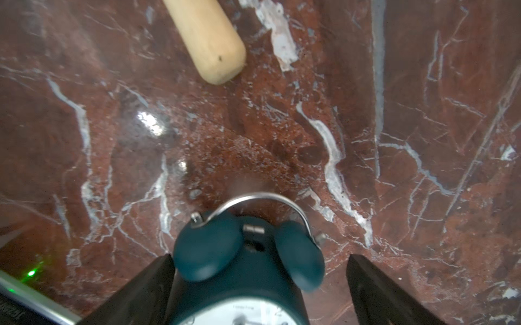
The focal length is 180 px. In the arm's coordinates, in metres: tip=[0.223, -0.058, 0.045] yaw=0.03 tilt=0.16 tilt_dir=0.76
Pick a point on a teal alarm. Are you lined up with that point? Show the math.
Teal alarm: pixel (247, 264)
Spot straight below the gripper: (259, 264)
Offset right in the picture ≈ -0.007 m
Offset up in the picture ≈ 0.004 m
Picture right, in the arm's axes = (cos(yaw), sin(yaw)) = (cos(0.03), sin(0.03)) = (1.000, 0.030)
Picture up, in the arm's axes = (-sin(yaw), cos(yaw)) = (-0.030, 1.000)
Move = offset right · picture right + offset up · picture up = -0.007 · (1.000, 0.030) + 0.004 · (-0.030, 1.000) = (-0.007, 0.004) m
Target = tip + move = (0.223, -0.058) + (-0.007, 0.004) = (0.216, -0.054) m
Distance to move = √((-0.007)² + 0.004²) = 0.008 m
Lined up (within 0.02 m)? 0.008 < 0.02, so yes
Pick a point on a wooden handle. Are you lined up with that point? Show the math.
Wooden handle: pixel (212, 41)
Spot straight below the gripper: (259, 264)
Offset right in the picture ≈ -0.016 m
Offset up in the picture ≈ 0.098 m
Picture right, in the arm's axes = (cos(yaw), sin(yaw)) = (cos(0.03), sin(0.03)) = (1.000, 0.030)
Picture up, in the arm's axes = (-sin(yaw), cos(yaw)) = (-0.030, 1.000)
Move = offset right · picture right + offset up · picture up = -0.016 · (1.000, 0.030) + 0.098 · (-0.030, 1.000) = (-0.019, 0.098) m
Target = tip + move = (0.223, -0.058) + (-0.019, 0.098) = (0.204, 0.040) m
Distance to move = √((-0.019)² + 0.098²) = 0.100 m
Lined up (within 0.02 m)? 0.100 ≥ 0.02, so no
